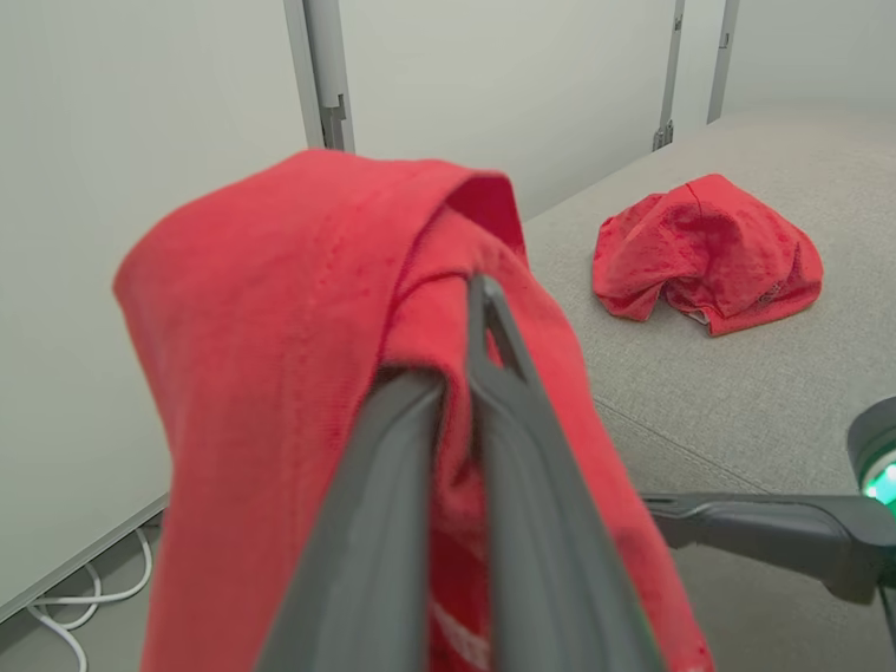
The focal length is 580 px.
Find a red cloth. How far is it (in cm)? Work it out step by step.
Position in the image: (698, 246)
Edges: (598, 295), (797, 229)
Apparent size = sqrt((797 - 598)**2 + (295 - 229)**2) = 210 px
Actual size ~ 18.4 cm
Distance from the camera = focal length * actual size / apparent size = 580 * 18.4 / 210 = 50.8 cm
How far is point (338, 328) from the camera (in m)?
0.084
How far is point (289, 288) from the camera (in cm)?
8.9
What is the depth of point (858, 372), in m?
0.445
